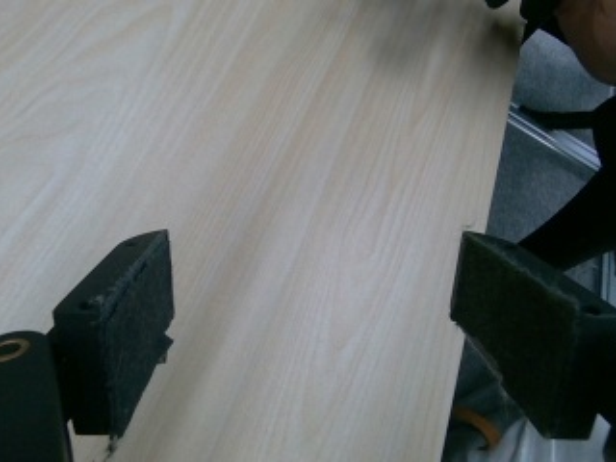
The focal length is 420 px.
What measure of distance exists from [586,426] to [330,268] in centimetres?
15.8

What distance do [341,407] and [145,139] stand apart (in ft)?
0.553

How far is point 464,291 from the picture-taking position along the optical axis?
3.86 inches

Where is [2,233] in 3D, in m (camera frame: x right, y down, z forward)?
(-0.135, 0.001, 0.175)

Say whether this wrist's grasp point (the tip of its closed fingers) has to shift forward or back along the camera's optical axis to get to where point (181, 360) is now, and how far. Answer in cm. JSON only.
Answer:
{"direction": "forward", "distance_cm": 7.1}

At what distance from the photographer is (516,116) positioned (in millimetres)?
1369

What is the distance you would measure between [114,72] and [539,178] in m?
1.360

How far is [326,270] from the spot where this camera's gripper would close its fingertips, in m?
0.114

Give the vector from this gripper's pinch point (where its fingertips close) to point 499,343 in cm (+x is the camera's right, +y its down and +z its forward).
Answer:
(3.7, 1.5, -2.7)

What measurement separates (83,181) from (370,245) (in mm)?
155

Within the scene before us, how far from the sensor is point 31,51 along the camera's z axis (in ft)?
0.686

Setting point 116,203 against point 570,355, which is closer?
point 570,355

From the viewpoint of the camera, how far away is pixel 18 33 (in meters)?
0.210

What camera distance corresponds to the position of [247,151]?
234 millimetres

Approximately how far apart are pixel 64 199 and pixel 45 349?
5.96 inches

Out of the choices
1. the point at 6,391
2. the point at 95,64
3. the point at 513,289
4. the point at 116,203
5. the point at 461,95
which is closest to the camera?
the point at 6,391

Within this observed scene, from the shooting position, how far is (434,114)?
0.299 metres

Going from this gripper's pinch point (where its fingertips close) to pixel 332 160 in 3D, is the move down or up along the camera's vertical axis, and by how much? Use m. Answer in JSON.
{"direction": "up", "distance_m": 0.050}

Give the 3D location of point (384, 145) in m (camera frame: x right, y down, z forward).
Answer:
(0.048, -0.055, 0.272)

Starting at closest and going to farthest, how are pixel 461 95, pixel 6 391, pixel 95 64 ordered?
1. pixel 6 391
2. pixel 95 64
3. pixel 461 95

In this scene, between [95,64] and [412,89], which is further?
[412,89]

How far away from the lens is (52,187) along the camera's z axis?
189 millimetres

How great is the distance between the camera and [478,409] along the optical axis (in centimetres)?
31.1

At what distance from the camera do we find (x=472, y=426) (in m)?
0.303

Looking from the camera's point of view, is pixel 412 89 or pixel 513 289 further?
pixel 412 89

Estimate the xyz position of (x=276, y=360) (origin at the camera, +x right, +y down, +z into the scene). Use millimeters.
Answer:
(-16, 63, 200)

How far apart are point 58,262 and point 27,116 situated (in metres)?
0.078
